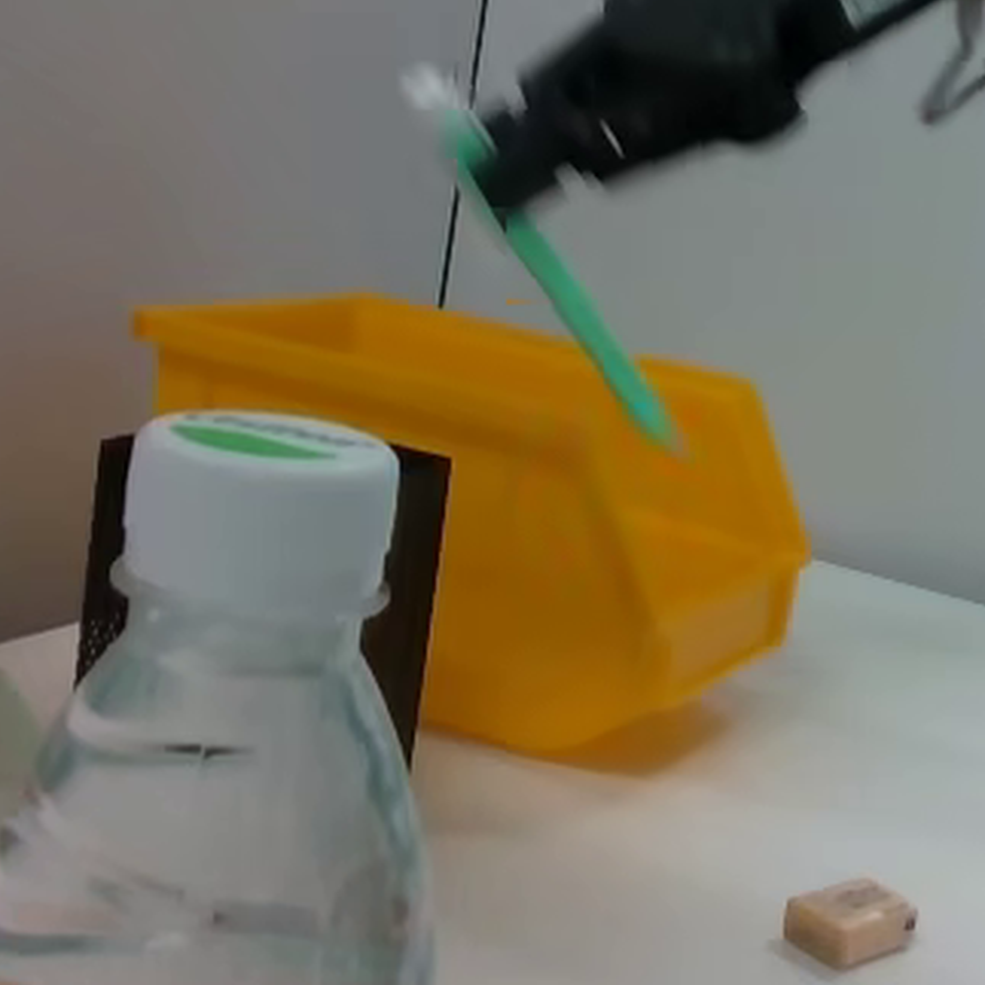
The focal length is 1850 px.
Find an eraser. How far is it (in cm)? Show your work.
Pixel: (846, 925)
Endpoints: (789, 941), (909, 907)
Span in the image = sqrt((909 - 789)^2 + (941 - 907)^2) = 125 px
Actual span: about 3.5 cm
Distance = focal length * actual span / span in the image = 1850 * 3.5 / 125 = 51.8 cm
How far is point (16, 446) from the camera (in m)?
0.710
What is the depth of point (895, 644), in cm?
80.4
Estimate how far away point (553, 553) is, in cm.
59.1
